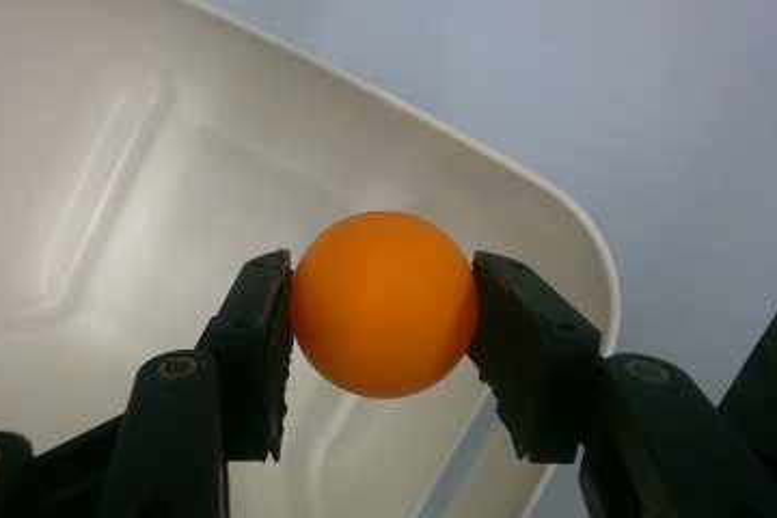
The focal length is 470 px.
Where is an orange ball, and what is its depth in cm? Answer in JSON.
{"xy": [383, 301], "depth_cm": 7.6}
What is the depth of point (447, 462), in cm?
27.2
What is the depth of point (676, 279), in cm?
24.7
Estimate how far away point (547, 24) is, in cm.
24.8
